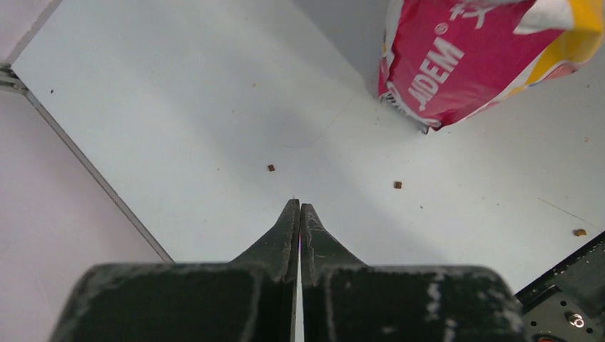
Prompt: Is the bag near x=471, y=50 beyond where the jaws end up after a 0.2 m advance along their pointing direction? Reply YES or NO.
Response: NO.

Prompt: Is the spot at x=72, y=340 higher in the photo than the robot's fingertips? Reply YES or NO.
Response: NO.

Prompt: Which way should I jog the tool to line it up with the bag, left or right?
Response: Right.

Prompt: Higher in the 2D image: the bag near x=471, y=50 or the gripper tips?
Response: The bag near x=471, y=50.

